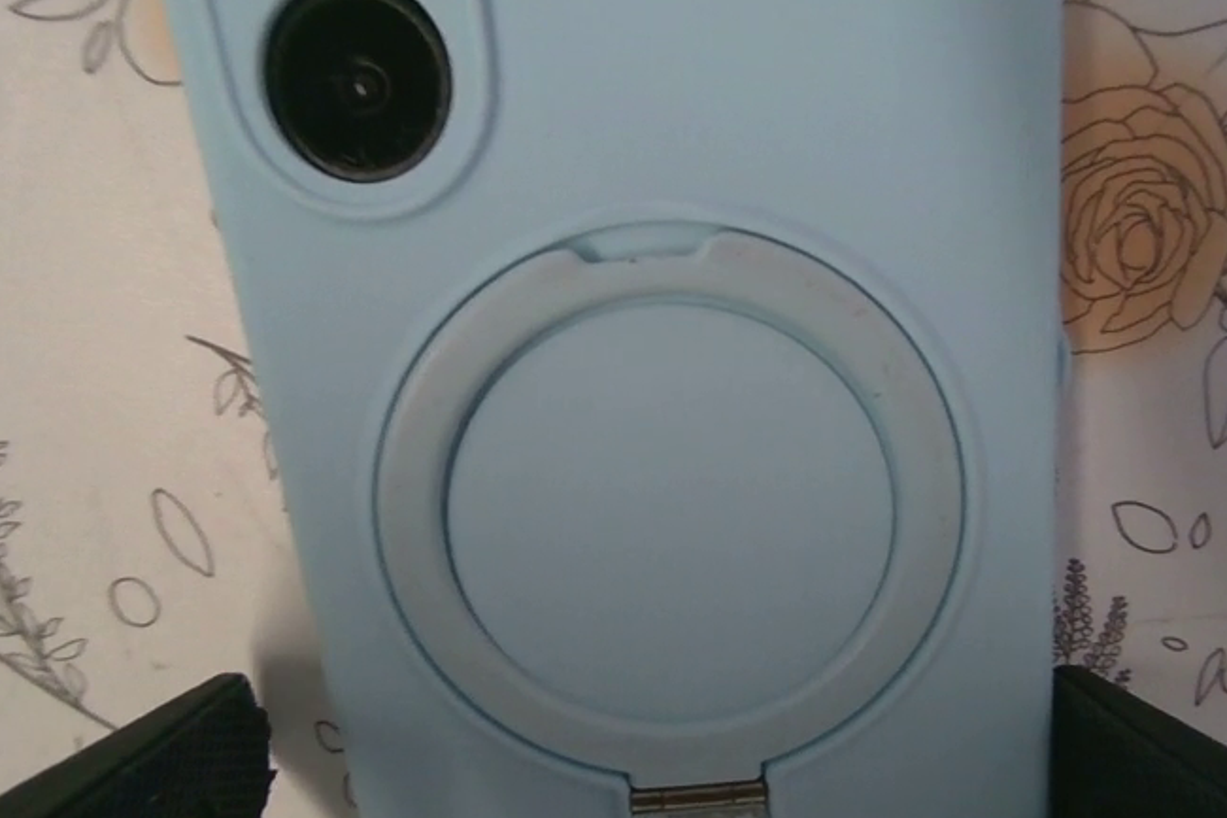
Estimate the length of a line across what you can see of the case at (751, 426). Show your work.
Real span ≈ 7.6 cm
Opposite edges: (272, 426), (1056, 426)
Span in the image = 1056 - 272 = 784 px
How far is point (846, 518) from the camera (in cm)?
7.9
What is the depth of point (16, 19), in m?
0.08
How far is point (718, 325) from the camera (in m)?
0.07
